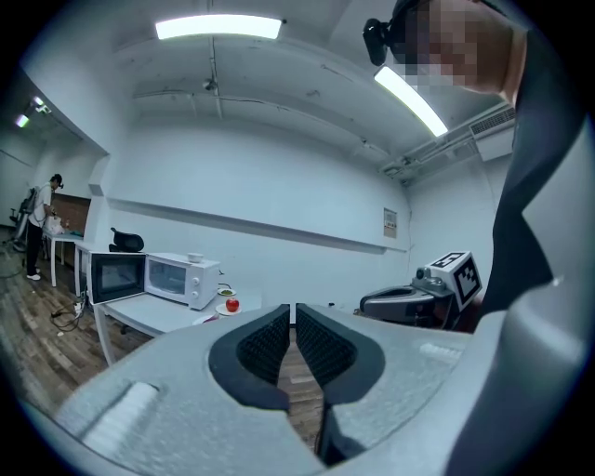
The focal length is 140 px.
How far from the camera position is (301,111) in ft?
5.278

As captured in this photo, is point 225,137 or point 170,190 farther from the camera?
point 225,137

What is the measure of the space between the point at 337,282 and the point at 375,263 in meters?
0.886

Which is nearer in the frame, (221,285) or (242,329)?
(242,329)

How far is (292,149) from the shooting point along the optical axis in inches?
78.87

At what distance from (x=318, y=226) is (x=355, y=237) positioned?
0.695 m

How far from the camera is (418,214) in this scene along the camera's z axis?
2.498 m

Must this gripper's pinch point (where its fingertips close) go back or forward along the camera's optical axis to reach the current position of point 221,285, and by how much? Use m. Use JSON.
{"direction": "forward", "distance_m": 1.097}

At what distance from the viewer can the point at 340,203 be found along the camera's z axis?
214.4cm

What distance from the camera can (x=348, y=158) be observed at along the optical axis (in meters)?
2.307

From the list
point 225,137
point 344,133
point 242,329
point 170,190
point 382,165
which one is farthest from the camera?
point 382,165

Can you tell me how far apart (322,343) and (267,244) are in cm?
187.2

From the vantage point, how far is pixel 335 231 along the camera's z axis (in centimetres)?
206.7

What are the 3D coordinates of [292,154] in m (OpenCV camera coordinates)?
(-0.047, -1.247, 1.992)

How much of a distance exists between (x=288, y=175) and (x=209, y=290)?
5.737 feet

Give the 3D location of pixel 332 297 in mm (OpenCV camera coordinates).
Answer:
(591, 1003, 2104)

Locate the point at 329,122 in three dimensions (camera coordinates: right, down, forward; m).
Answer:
(0.509, -1.693, 1.732)

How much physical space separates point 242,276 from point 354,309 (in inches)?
77.60

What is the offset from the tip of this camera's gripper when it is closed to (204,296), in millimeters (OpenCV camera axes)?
(-524, 294, 576)

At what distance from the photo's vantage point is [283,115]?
1775 mm

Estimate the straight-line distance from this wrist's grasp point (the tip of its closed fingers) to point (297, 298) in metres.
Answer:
2.031

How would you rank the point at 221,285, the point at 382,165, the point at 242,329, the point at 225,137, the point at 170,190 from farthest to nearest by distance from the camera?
1. the point at 382,165
2. the point at 225,137
3. the point at 170,190
4. the point at 221,285
5. the point at 242,329

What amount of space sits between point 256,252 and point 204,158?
4.963 feet

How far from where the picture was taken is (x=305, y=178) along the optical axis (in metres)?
2.008

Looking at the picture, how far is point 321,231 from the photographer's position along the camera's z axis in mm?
1998

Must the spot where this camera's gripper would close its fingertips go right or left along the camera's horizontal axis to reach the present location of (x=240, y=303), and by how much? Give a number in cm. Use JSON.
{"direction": "left", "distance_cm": 39.3}

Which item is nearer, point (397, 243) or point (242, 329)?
point (242, 329)
